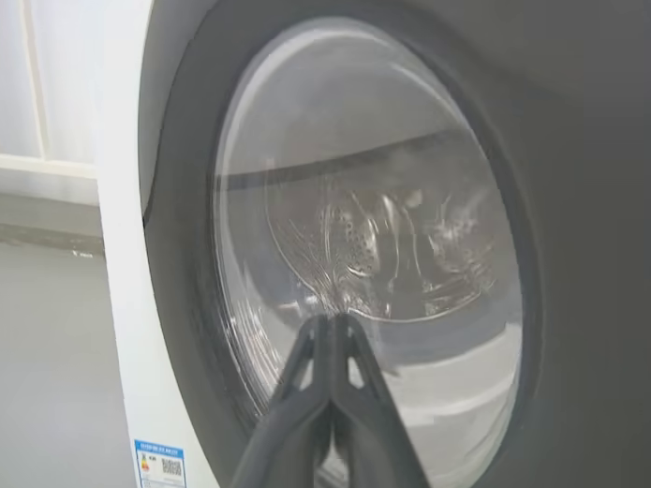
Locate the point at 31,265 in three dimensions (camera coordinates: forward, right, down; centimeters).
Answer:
(129.2, -80.4, 6.0)

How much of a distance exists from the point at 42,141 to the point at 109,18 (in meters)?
1.067

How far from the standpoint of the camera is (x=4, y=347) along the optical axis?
0.949 m

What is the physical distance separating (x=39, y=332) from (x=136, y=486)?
0.499 metres

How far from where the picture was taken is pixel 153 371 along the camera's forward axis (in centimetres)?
53.4

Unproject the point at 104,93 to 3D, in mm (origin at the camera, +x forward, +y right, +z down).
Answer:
(420, -197, -135)

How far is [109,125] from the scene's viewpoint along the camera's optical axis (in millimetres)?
432

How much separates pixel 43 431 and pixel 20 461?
0.202 feet

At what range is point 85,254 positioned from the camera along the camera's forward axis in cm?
135.3

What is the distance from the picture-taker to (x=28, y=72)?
1.211 m

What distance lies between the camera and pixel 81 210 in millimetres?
1411

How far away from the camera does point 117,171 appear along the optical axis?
0.449 m

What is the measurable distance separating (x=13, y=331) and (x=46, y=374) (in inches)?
7.62

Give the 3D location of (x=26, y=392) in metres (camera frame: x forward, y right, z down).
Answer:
(0.837, -0.532, 0.266)

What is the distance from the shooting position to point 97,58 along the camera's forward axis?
0.408 meters

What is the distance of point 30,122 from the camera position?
1272 millimetres
